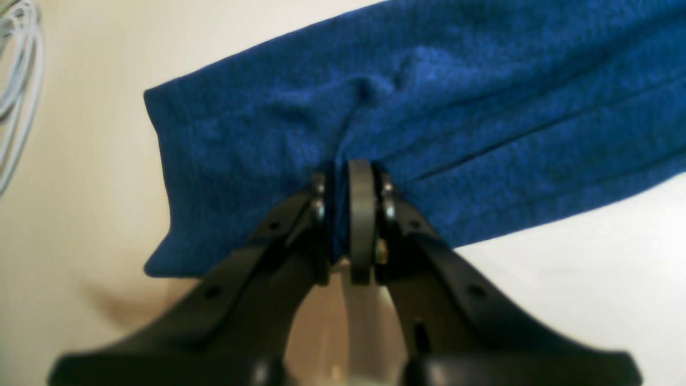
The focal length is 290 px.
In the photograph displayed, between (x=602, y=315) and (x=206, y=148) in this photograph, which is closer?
(x=602, y=315)

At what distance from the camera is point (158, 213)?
0.151 meters

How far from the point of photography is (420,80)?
0.366 feet

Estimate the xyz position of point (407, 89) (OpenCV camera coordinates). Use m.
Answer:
(0.022, -0.041, 0.112)

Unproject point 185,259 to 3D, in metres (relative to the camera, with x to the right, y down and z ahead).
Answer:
(-0.076, 0.030, 0.135)

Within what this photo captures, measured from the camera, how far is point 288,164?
128mm

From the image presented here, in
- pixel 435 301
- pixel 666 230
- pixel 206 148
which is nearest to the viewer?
pixel 435 301

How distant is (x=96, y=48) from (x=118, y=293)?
0.145m

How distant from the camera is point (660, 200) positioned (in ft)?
0.333

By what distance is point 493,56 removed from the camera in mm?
112

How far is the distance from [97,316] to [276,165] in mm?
140

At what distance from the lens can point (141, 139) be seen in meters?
0.158

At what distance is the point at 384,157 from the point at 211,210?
0.084 m

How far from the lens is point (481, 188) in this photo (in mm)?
111

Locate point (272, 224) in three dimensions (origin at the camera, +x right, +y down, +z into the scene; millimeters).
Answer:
(-23, 9, 87)

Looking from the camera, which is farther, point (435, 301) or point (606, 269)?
point (606, 269)

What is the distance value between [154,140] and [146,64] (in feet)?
0.145

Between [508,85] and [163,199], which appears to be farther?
[163,199]

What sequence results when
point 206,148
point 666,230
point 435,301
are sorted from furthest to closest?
point 206,148 > point 666,230 > point 435,301

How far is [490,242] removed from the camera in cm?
11.2

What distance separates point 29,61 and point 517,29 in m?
0.280

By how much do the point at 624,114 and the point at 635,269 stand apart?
0.056 metres

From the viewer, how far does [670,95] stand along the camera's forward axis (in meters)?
0.097
